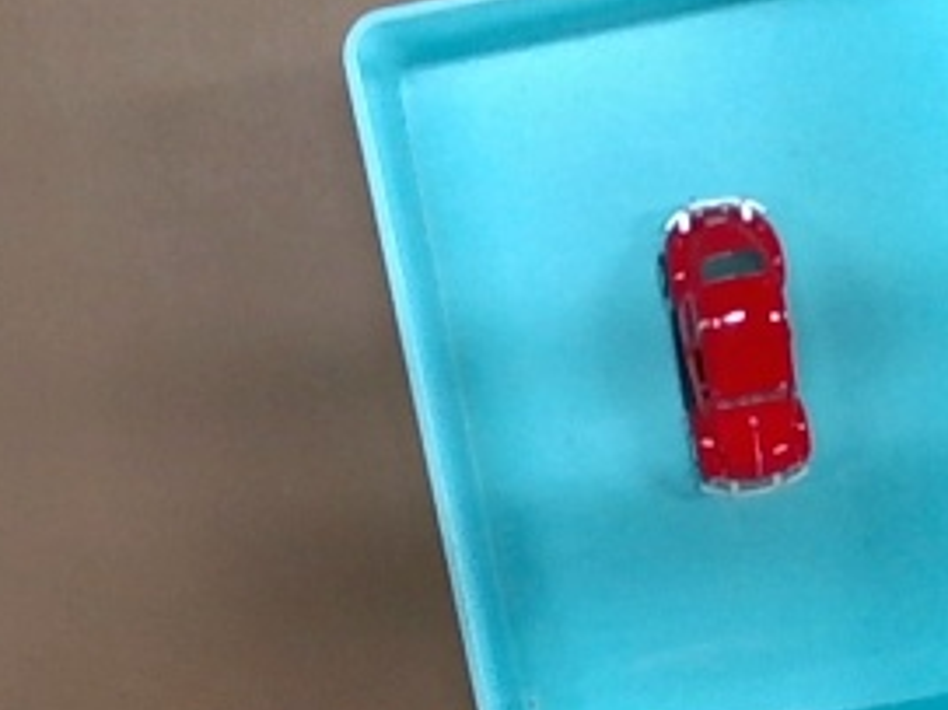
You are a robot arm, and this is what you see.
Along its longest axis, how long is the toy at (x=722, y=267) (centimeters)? 11.3 centimeters
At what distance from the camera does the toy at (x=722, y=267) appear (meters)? 0.507 meters
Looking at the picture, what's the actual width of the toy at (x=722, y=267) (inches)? 1.7 inches
